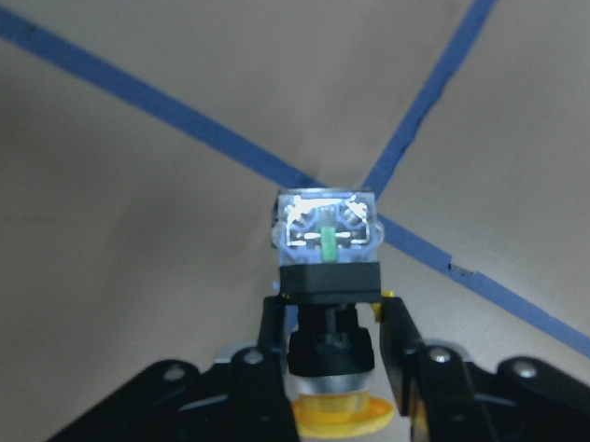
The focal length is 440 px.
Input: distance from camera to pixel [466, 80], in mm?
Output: The camera is 183 mm from pixel [466, 80].
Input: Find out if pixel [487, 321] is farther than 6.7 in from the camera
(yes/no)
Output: yes
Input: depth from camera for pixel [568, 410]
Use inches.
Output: The depth is 3.6 in.
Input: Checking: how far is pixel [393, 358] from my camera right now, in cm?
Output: It's about 12.7 cm away.
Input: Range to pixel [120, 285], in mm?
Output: Somewhere near 184 mm.
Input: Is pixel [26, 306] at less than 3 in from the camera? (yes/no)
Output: no
